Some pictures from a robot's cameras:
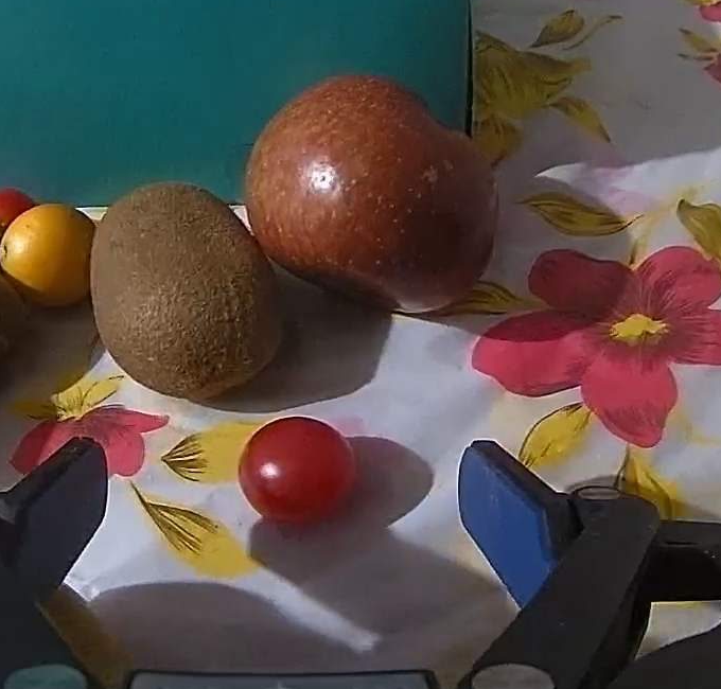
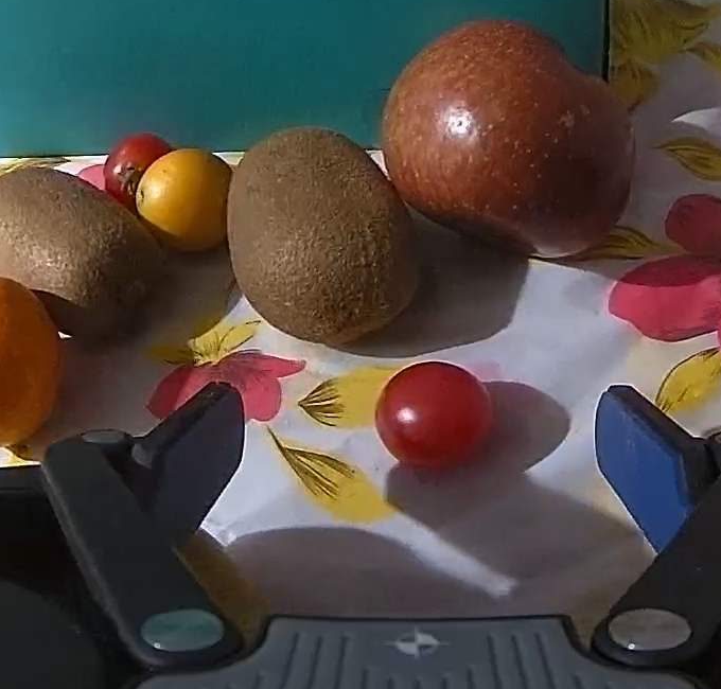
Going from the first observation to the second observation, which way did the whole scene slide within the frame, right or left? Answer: right
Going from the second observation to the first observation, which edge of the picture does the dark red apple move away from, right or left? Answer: right
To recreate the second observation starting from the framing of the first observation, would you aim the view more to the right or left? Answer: left
